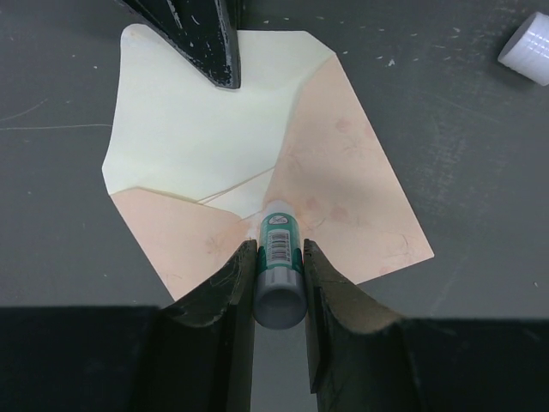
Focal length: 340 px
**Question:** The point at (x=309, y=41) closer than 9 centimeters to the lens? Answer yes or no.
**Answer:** No

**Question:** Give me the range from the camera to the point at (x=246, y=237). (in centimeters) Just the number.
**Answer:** 19.7

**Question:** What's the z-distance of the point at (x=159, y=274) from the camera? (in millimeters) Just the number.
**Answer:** 223

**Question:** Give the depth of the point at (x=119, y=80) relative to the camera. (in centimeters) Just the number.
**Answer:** 19.3

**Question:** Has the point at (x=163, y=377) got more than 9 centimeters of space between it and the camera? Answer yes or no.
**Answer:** No

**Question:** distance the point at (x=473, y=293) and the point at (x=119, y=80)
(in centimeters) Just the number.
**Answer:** 22.7

